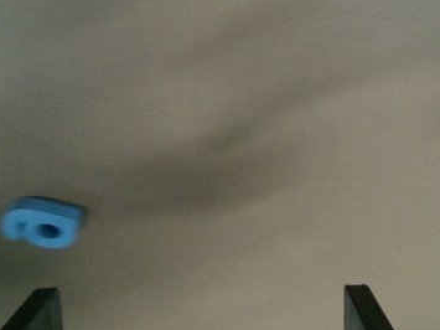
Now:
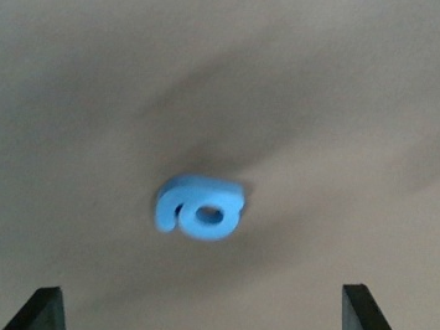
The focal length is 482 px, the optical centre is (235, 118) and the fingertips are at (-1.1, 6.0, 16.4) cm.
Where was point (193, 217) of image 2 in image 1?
[34, 232]
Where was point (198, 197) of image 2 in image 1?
[36, 218]
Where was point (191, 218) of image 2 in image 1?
[33, 233]
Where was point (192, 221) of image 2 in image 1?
[35, 235]
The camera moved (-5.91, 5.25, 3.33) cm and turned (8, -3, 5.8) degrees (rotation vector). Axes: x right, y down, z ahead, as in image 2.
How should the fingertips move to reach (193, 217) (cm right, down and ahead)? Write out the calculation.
In image 1: (34, 232)
Lens distortion: small
With the camera's turn undone = (34, 232) rotated by (-8, 3, -5.8) degrees = (71, 322)
Parallax in x = 71 - 193 = -122 px
Pixels from centre = 71 - 235 = -164 px
Depth = (focal length · move right - pixels from centre · move ahead) / parallax = (482 · (-5.91) - (-164) · 3.33) / (-122) = (-2848.62 - (-546.12)) / (-122) = -2302.5 / (-122) = 18.9 cm
Right of the camera = (x - centre x) · depth / focal length = (193 - 235) · 18.9 / 482 = -1.6 cm
Down from the camera = (y - centre y) · depth / focal length = (217 - 118) · 18.9 / 482 = 3.9 cm
From the fingertips = (right, down, depth) - fingertips = (-1.6, 3.9, 18.9) - (-1.1, 6.0, 16.4) = (-0.5, -2.1, 2.5) cm
Would the fingertips close on that exact spot? no
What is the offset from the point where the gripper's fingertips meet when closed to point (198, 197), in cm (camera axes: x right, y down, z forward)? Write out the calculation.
In image 1: (36, 218)
Lens distortion: small
With the camera's turn undone = (36, 218) rotated by (-8, 3, -5.8) degrees = (72, 307)
Parallax in x = 72 - 198 = -126 px
Pixels from centre = 72 - 235 = -163 px
Depth = (focal length · move right - pixels from centre · move ahead) / parallax = (482 · (-5.91) - (-163) · 3.33) / (-126) = (-2848.62 - (-542.79)) / (-126) = -2305.83 / (-126) = 18.3 cm
Right of the camera = (x - centre x) · depth / focal length = (198 - 235) · 18.3 / 482 = -1.4 cm
Down from the camera = (y - centre y) · depth / focal length = (197 - 118) · 18.3 / 482 = 3.0 cm
From the fingertips = (right, down, depth) - fingertips = (-1.4, 3.0, 18.3) - (-1.1, 6.0, 16.4) = (-0.3, -3.0, 1.9) cm
Would the fingertips close on that exact spot? no
